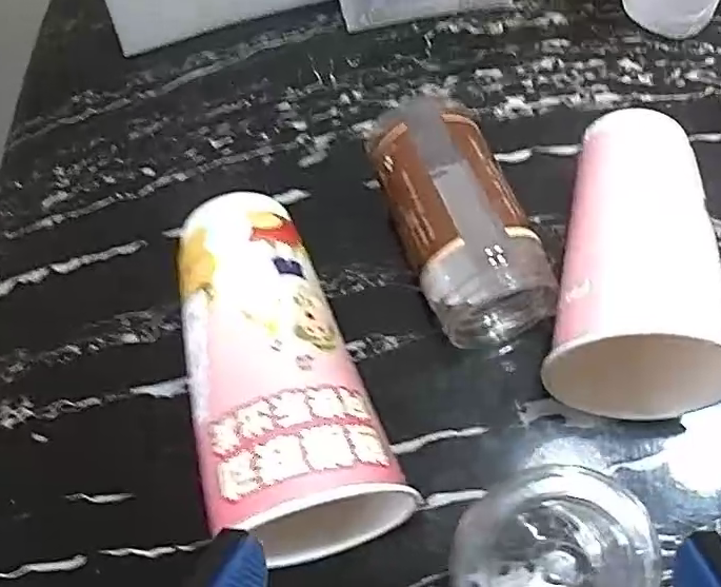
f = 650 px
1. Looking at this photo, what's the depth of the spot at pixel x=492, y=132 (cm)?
Somewhere near 38.4 cm.
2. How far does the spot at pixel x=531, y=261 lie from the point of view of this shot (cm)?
It's about 28.6 cm away.
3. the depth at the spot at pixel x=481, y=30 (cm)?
I'd say 42.6 cm.
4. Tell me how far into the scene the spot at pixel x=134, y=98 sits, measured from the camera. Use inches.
The camera is 18.2 in from the spot at pixel x=134, y=98.
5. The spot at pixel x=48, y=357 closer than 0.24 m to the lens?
No.
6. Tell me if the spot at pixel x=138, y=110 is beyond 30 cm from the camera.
Yes.
